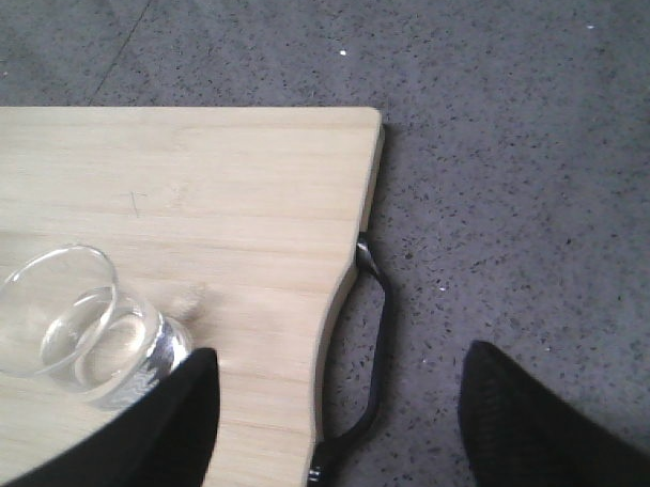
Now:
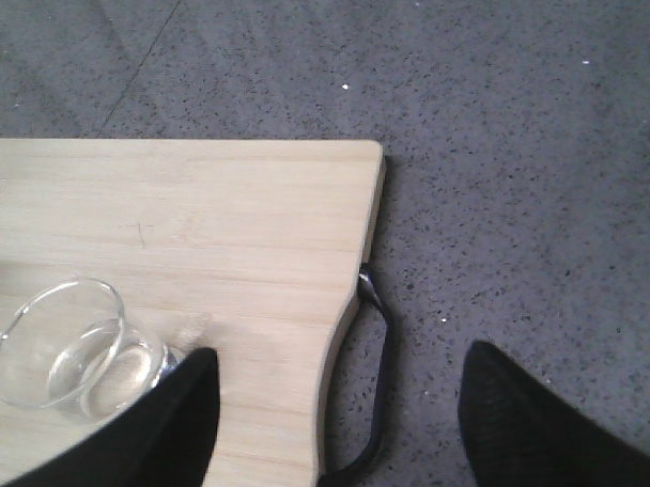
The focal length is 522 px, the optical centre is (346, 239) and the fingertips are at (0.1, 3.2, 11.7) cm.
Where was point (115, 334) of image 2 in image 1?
[108, 303]
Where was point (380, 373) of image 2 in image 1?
[377, 342]
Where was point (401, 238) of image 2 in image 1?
[400, 207]
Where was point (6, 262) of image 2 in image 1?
out of view
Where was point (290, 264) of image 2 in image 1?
[286, 233]
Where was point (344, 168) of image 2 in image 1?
[342, 136]
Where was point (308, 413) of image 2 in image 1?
[305, 381]
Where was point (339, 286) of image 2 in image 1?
[337, 255]
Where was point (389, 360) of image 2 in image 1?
[387, 330]
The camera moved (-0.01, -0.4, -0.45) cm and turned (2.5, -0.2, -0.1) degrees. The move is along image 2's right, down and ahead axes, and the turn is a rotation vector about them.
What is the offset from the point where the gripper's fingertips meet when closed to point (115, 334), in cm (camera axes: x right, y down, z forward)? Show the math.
Same point in image 1: (108, 303)
Lens distortion: small
Without the rotation = (108, 303) rotated by (-2.5, 0.2, 0.1) degrees = (109, 326)
Shift in y = 326 - 334 = -8 px, too small to triangulate
Estimated depth ≈ 21.8 cm
Right of the camera = (x - centre x) · depth / focal length = (115 - 346) · 21.8 / 522 = -9.6 cm
Down from the camera = (y - centre y) · depth / focal length = (334 - 239) · 21.8 / 522 = 4.0 cm
Offset = (right, down, depth) - fingertips = (-9.6, 4.0, 21.8) - (0.1, 3.2, 11.7) = (-9.7, 0.8, 10.1) cm
Between the fingers? no
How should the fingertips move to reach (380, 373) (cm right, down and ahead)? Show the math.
Same point in image 1: (377, 342)
Lens distortion: small
Without the rotation = (377, 342) rotated by (-2.5, 0.2, 0.1) degrees = (379, 366)
Shift in y = 366 - 373 = -7 px, too small to triangulate
Estimated depth ≈ 22.1 cm
Right of the camera = (x - centre x) · depth / focal length = (380 - 346) · 22.1 / 522 = 1.4 cm
Down from the camera = (y - centre y) · depth / focal length = (373 - 239) · 22.1 / 522 = 5.7 cm
Offset = (right, down, depth) - fingertips = (1.4, 5.7, 22.1) - (0.1, 3.2, 11.7) = (1.3, 2.5, 10.4) cm
Between the fingers? no
